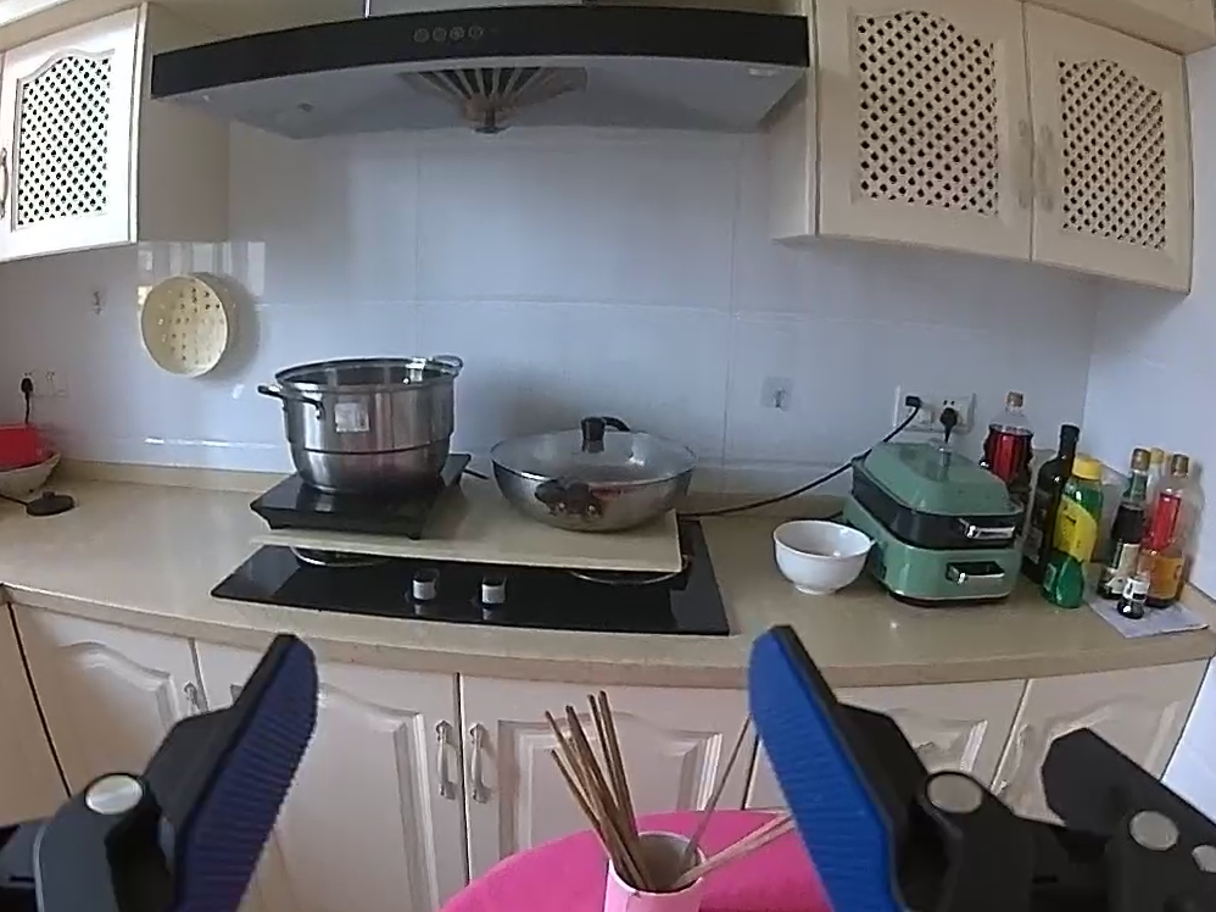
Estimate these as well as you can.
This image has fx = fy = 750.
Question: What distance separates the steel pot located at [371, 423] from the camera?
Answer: 109.8 cm

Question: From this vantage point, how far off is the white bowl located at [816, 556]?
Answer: 103.0 cm

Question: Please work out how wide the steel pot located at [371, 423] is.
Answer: 26.6 cm

